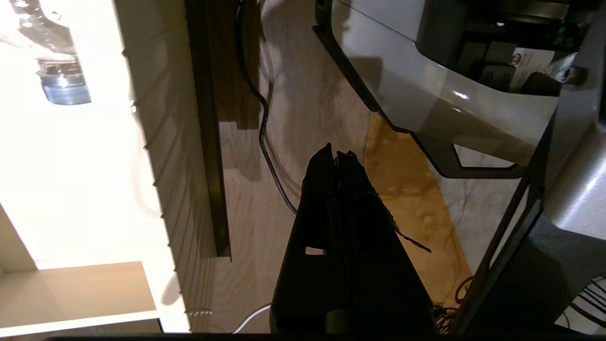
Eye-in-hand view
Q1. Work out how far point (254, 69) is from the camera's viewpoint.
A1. about 536 mm

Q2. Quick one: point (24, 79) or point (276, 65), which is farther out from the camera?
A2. point (276, 65)

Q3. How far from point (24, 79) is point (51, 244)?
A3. about 173 mm

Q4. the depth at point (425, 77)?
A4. about 347 mm

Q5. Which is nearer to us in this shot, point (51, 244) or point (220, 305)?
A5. point (51, 244)

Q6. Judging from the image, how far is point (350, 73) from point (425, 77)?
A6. about 86 mm

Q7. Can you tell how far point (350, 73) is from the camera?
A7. about 338 mm

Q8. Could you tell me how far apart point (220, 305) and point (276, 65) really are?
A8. about 625 mm

